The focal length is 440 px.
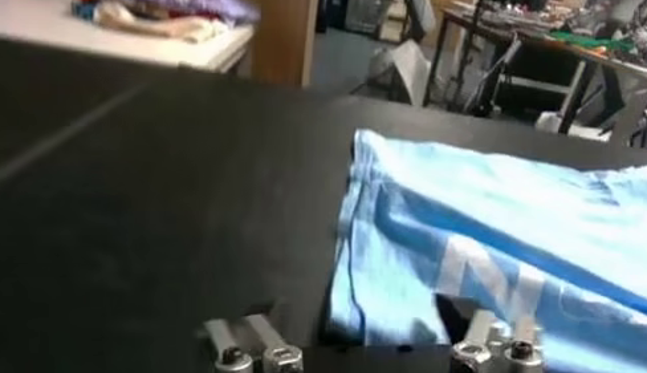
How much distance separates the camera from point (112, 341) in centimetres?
20.1

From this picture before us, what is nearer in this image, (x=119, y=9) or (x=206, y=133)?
(x=206, y=133)

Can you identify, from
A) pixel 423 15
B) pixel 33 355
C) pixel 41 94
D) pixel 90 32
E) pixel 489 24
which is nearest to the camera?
pixel 33 355

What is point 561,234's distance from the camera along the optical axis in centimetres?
32.9

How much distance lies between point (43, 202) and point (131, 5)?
0.56 metres

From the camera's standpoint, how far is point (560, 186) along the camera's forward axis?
0.42 m

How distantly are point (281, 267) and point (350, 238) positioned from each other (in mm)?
52

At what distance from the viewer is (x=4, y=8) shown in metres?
0.74

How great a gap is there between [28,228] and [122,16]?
21.88 inches

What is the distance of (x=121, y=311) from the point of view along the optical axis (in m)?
0.22

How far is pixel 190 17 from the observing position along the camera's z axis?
2.438ft

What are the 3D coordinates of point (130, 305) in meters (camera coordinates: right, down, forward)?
(-0.096, 0.060, 0.221)

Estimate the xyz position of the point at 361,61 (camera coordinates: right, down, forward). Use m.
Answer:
(0.396, -1.272, 4.492)

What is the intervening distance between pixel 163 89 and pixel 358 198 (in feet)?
0.95

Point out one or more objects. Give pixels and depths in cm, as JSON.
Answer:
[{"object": "T-shirt", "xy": [558, 235], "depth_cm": 32.5}]

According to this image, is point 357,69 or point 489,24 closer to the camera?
point 489,24

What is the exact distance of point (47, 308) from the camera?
0.698 ft

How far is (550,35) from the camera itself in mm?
1897
